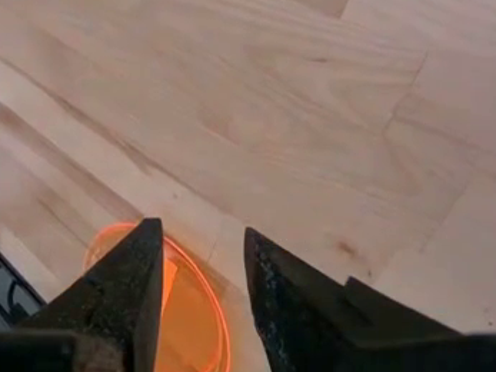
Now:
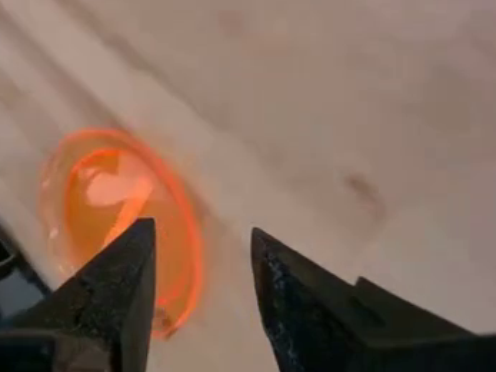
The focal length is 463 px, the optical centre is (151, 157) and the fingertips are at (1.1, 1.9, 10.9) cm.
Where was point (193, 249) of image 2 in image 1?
[220, 318]
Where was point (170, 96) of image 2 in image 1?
[179, 188]
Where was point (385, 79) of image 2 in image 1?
[348, 159]
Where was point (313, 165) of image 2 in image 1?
[307, 234]
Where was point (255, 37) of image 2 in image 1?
[237, 136]
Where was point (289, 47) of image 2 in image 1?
[266, 141]
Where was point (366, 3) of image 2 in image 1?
[320, 101]
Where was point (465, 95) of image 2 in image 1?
[415, 165]
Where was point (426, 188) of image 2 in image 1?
[403, 245]
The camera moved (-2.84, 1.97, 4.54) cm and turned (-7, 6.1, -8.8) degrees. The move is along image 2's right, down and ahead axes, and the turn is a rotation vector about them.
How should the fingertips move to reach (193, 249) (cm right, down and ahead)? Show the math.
Match in image 1: (220, 318)
Lens distortion: small
Corrected for the turn = (220, 318) rotated by (7, -6.1, 8.8) degrees = (149, 261)
Shift in x = 149 - 193 = -44 px
Pixels from centre = 149 - 151 = -2 px
Depth = (focal length × move right - pixels from centre × move ahead) / shift = (463 × (-2.84) - (-2) × 4.54) / (-44) = (-1314.92 - (-9.08)) / (-44) = -1305.84 / (-44) = 29.7 cm
Right of the camera = (x - centre x) × depth / focal length = (193 - 151) × 29.7 / 463 = 2.7 cm
Down from the camera = (y - centre y) × depth / focal length = (249 - 157) × 29.7 / 463 = 5.9 cm
From the fingertips = (right, down, depth) - fingertips = (2.7, 5.9, 29.7) - (1.1, 1.9, 10.9) = (1.6, 4.0, 18.8) cm
Between the fingers? no
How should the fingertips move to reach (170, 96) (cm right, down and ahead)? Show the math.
Match in image 1: (179, 188)
Lens distortion: small
Corrected for the turn = (179, 188) rotated by (7, -6.1, 8.8) degrees = (129, 132)
Shift in x = 129 - 170 = -41 px
Pixels from centre = 129 - 151 = -22 px
Depth = (focal length × move right - pixels from centre × move ahead) / shift = (463 × (-2.84) - (-22) × 4.54) / (-41) = (-1314.92 - (-99.88)) / (-41) = -1215.04 / (-41) = 29.6 cm
Right of the camera = (x - centre x) × depth / focal length = (170 - 151) × 29.6 / 463 = 1.2 cm
Down from the camera = (y - centre y) × depth / focal length = (96 - 157) × 29.6 / 463 = -3.9 cm
From the fingertips = (right, down, depth) - fingertips = (1.2, -3.9, 29.6) - (1.1, 1.9, 10.9) = (0.1, -5.8, 18.7) cm
Between the fingers? no
